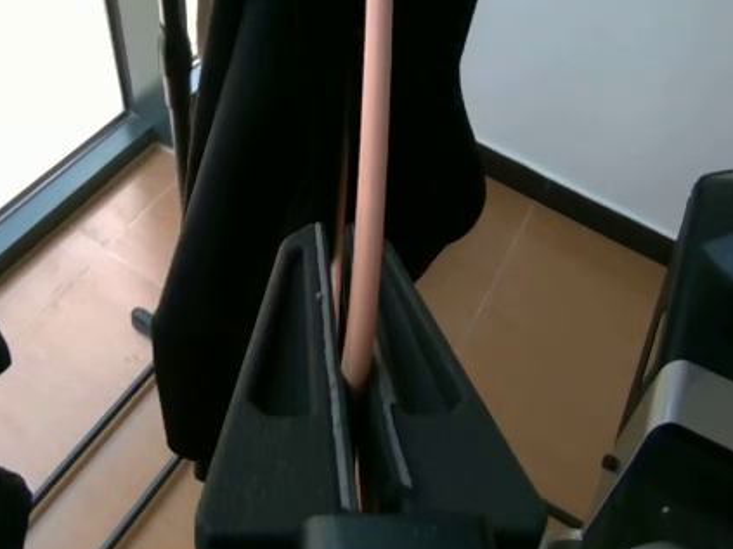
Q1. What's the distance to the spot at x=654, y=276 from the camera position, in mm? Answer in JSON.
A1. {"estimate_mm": 1546}

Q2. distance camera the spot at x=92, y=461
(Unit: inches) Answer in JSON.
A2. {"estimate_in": 40.6}

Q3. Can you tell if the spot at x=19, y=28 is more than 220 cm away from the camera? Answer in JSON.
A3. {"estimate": false}

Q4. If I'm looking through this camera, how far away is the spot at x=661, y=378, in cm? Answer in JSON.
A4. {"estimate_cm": 40.1}

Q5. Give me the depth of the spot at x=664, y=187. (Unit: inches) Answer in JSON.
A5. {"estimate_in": 56.8}

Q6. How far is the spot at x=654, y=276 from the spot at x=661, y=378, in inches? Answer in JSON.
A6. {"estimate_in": 49.9}

